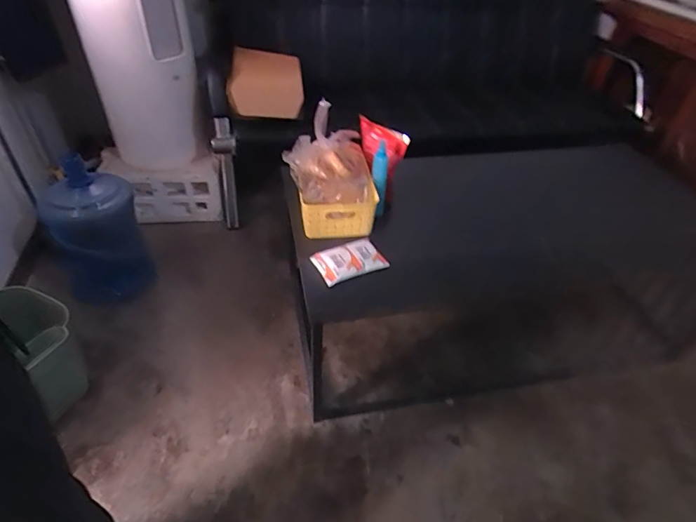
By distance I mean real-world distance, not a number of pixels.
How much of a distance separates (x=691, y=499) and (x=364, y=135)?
1.25 metres

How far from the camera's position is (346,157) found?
3.483 feet

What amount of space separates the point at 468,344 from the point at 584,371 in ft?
1.16

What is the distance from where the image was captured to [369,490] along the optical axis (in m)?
1.12

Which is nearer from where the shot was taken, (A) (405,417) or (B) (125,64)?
(A) (405,417)

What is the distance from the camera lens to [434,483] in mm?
1110

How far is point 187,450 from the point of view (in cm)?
112.9

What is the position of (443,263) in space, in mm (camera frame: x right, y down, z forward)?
(279, 7, 1284)

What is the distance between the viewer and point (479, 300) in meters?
1.25

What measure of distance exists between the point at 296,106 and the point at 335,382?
3.337 ft

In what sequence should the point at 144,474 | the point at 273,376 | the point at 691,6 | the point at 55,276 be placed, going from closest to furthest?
the point at 144,474 < the point at 273,376 < the point at 55,276 < the point at 691,6

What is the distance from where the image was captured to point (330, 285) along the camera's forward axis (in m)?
0.99

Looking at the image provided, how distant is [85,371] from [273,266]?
2.227 feet

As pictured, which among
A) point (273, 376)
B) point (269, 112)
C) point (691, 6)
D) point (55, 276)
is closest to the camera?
point (273, 376)

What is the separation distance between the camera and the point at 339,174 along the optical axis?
103.9 centimetres

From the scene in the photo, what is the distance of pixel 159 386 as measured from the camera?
1.25 m

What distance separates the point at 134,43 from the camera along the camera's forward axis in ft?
4.74

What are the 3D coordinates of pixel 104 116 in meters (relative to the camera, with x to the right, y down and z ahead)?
(-0.899, -0.533, 1.629)

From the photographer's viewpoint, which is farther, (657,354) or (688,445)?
(657,354)

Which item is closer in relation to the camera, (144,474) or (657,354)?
(144,474)

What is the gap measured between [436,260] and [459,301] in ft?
0.44

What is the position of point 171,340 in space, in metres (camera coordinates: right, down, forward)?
(-0.563, 0.254, 1.406)

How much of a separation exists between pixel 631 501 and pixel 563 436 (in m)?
0.20
